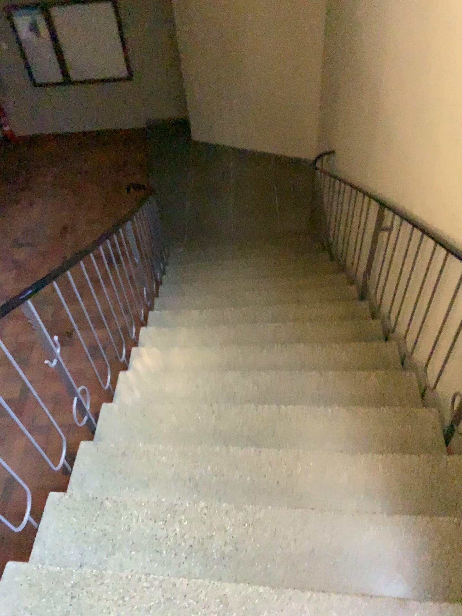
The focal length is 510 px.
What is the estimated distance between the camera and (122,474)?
210 centimetres

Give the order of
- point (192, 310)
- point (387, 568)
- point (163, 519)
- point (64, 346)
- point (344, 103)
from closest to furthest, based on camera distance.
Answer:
point (387, 568), point (163, 519), point (64, 346), point (192, 310), point (344, 103)

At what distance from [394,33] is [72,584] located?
10.4 feet

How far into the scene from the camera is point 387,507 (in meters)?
1.84

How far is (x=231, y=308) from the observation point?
3.82m

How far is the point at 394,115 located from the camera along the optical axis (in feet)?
10.3

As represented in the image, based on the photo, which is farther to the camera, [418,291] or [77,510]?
[418,291]

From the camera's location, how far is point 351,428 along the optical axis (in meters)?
2.32

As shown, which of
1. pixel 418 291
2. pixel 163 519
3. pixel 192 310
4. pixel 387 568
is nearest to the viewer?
pixel 387 568

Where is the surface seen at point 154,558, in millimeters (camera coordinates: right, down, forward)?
(-253, 855, 1704)

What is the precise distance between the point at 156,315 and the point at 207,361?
0.89 metres

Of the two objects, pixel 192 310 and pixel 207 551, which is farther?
pixel 192 310

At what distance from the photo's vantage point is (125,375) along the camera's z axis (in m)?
2.89

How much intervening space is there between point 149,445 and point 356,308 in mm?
1915

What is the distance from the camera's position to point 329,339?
3.17 metres

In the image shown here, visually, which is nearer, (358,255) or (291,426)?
(291,426)

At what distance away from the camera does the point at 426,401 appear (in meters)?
2.49

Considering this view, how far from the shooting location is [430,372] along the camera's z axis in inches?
99.7

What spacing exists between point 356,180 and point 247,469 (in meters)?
2.95

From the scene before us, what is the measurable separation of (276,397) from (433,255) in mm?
1054

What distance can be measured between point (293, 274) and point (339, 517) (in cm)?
279

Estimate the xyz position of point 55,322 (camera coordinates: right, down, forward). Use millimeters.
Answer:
(-712, 85, 2088)

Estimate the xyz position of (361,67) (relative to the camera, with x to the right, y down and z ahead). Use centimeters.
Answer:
(101, -180, 393)
